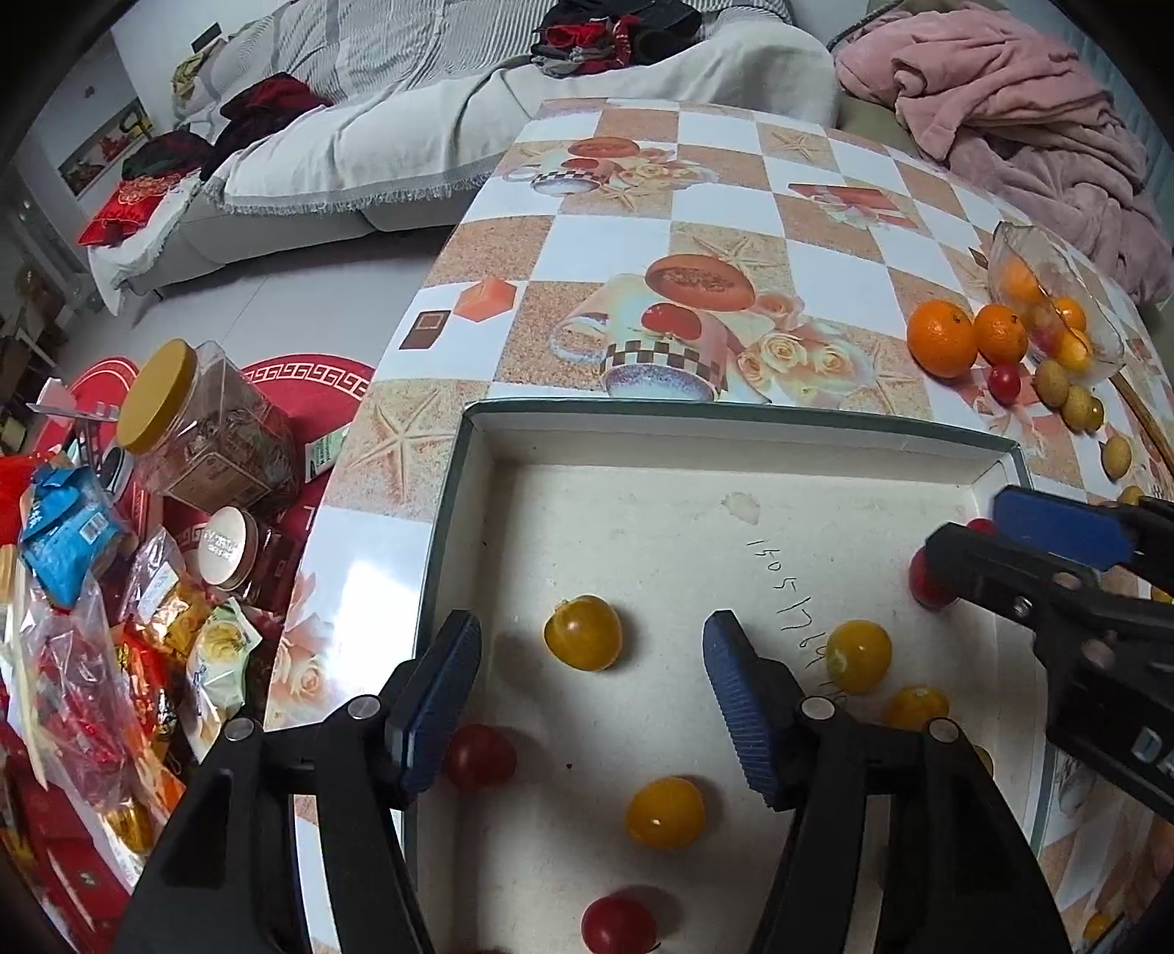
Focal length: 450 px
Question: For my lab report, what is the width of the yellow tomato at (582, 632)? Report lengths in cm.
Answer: approximately 2.3 cm

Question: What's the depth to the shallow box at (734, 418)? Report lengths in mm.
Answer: approximately 132 mm

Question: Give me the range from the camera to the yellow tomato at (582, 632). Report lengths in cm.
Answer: approximately 12.1 cm

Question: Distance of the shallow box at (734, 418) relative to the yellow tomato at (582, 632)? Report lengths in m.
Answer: approximately 0.077 m

